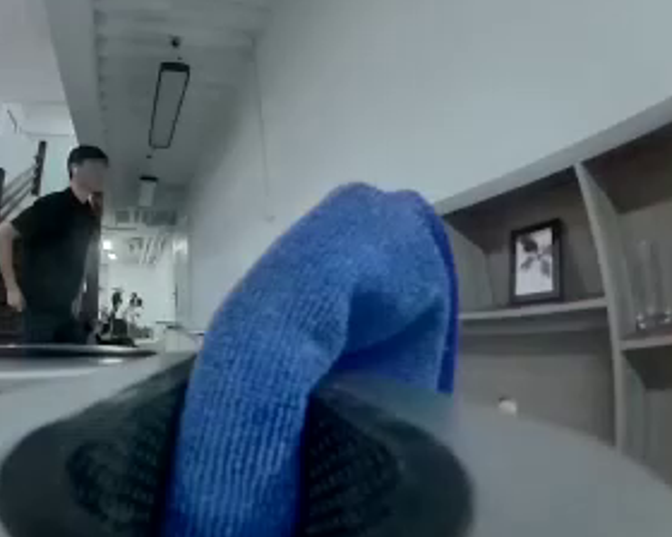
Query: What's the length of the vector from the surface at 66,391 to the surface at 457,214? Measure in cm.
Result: Estimated: 80.3 cm.
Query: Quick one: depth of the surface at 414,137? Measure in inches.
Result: 41.2 in, roughly.
